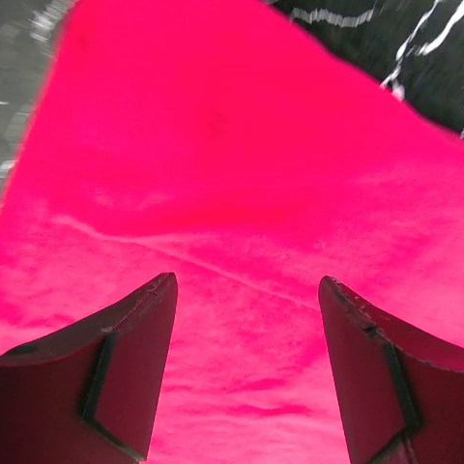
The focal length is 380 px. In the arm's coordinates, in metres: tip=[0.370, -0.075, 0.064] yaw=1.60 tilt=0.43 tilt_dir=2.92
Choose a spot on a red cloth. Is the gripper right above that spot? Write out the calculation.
Red cloth: at (203, 147)
Where the gripper would land: (238, 232)
Offset right in the image ≈ -0.016 m
Offset up in the image ≈ 0.043 m
Image right, in the arm's axes = (cos(yaw), sin(yaw)) = (cos(1.60), sin(1.60)) = (-0.029, 1.000)
Image up, in the arm's axes = (-sin(yaw), cos(yaw)) = (-1.000, -0.029)
Move = offset right × image right + offset up × image up = -0.016 × (-0.029, 1.000) + 0.043 × (-1.000, -0.029) = (-0.043, -0.017) m
Goal = tip + move = (0.370, -0.075) + (-0.043, -0.017) = (0.327, -0.092) m
Length of the move = √((-0.043)² + (-0.017)²) = 0.046 m
Lined up (within 0.02 m)? 0.046 ≥ 0.02, so no
